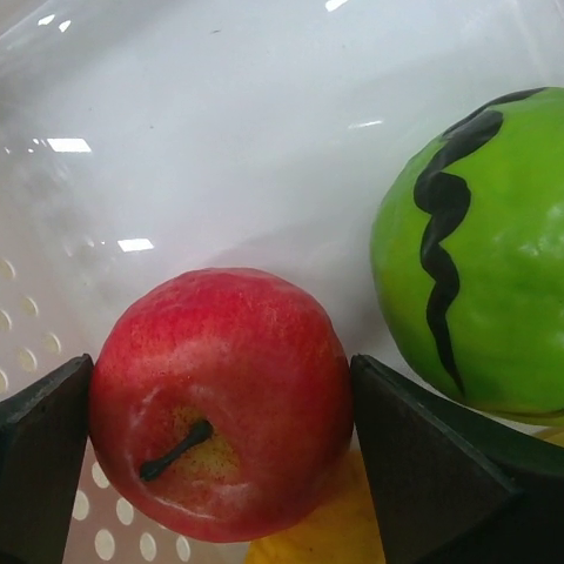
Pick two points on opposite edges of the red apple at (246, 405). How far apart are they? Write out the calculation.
Actual size ≈ 6.5 cm
Endpoints: (89, 405), (351, 405)
Size in pixels = 351 - 89 = 262 px
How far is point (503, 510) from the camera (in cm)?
6.4
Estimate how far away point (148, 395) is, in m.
0.12
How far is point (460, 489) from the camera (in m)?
0.08
